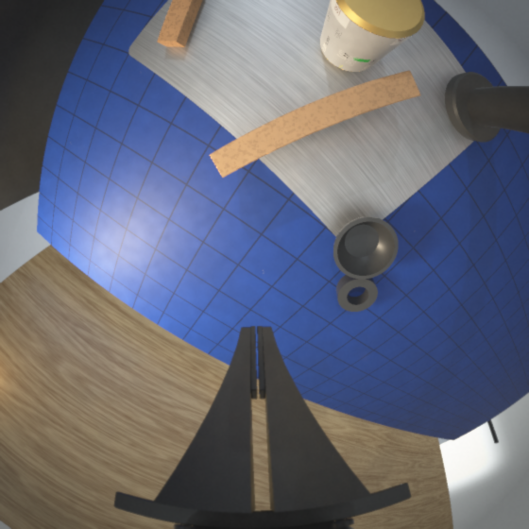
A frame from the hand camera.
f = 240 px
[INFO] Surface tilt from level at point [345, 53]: 90 degrees
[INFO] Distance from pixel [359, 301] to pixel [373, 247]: 0.087 metres
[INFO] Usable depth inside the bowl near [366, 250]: 0.024 metres
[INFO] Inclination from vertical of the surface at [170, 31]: 90 degrees
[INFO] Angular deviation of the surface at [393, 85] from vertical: 90 degrees
